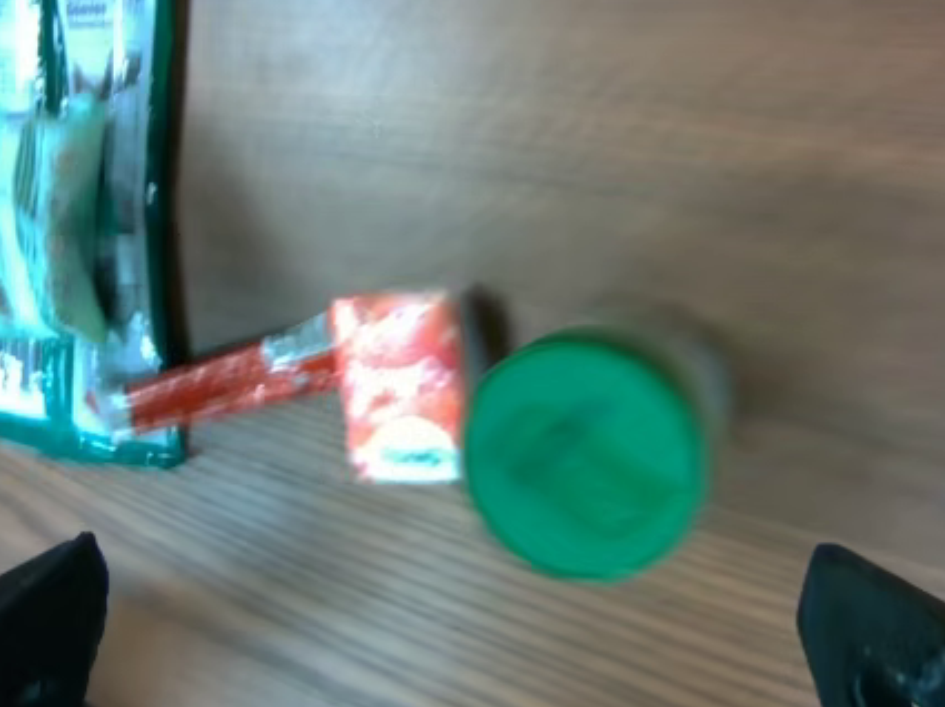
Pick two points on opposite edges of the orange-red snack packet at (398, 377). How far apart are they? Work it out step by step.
Actual span ≈ 7.4 cm
Edges: (395, 293), (403, 482)
Apparent span = √((403 - 395)² + (482 - 293)²) = 189 px
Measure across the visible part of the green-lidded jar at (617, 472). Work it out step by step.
Actual span ≈ 6.2 cm
Edges: (549, 337), (660, 557)
Apparent span = √((660 - 549)² + (557 - 337)²) = 246 px
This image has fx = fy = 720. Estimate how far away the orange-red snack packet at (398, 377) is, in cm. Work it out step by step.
Distance = focal length × actual span / apparent span = 720 × 7.4 / 189 = 28.2 cm
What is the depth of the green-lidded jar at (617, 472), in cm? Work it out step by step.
Distance = focal length × actual span / apparent span = 720 × 6.2 / 246 = 18.1 cm
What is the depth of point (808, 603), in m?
0.094
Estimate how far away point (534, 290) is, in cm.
27.4
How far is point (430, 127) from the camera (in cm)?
28.3
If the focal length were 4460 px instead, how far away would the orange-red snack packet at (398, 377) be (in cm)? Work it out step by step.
Distance = focal length × actual span / apparent span = 4460 × 7.4 / 189 = 174.6 cm
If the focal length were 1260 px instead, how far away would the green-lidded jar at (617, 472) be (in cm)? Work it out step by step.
Distance = focal length × actual span / apparent span = 1260 × 6.2 / 246 = 31.8 cm
